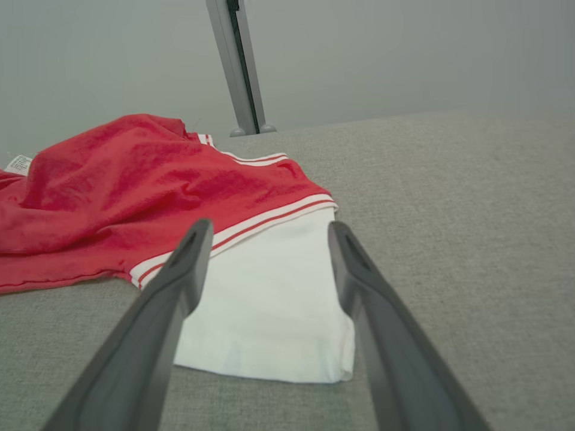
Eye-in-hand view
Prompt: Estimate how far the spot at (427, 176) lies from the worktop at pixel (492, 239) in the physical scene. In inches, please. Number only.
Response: 3.0

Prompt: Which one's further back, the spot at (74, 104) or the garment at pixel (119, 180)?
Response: spot at (74, 104)

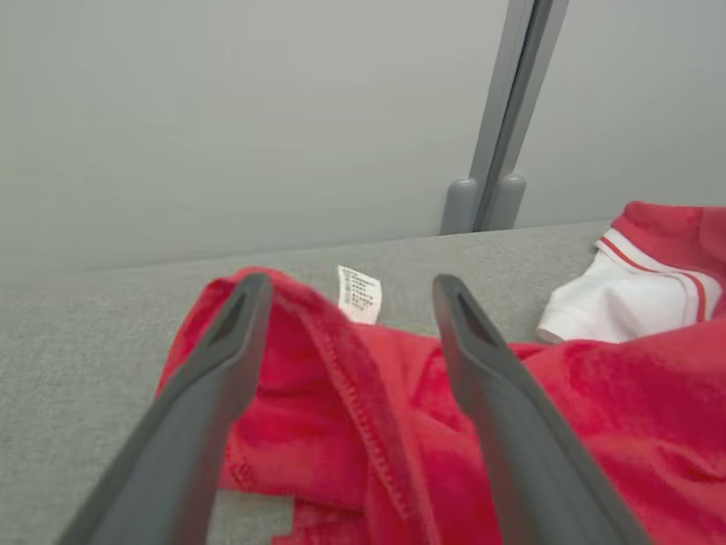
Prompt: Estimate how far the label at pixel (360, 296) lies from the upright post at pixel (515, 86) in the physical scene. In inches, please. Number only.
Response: 14.1

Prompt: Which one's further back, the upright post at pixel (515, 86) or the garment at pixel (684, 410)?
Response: upright post

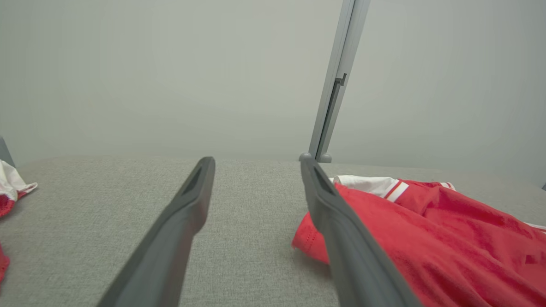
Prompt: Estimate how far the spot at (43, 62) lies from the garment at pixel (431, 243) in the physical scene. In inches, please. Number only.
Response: 34.5

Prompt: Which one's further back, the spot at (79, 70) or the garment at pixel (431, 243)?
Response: spot at (79, 70)

